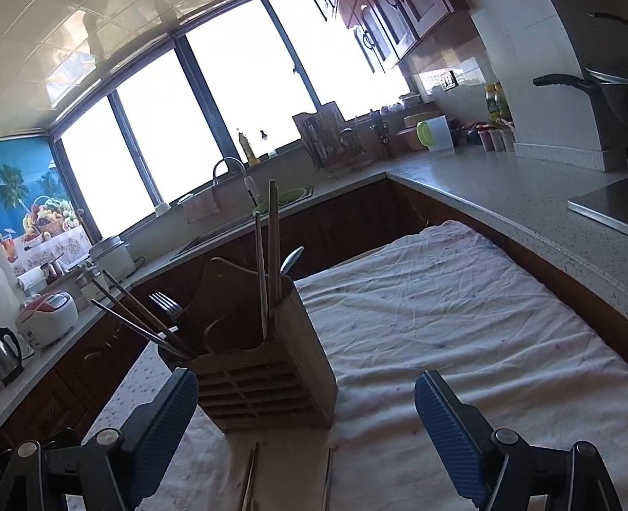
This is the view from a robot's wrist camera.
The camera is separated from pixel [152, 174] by 2.073 m.
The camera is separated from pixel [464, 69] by 1.164 m.
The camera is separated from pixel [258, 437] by 0.301 m.
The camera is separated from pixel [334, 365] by 0.373 m.
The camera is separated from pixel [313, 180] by 1.861 m.
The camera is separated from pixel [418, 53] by 1.122 m.
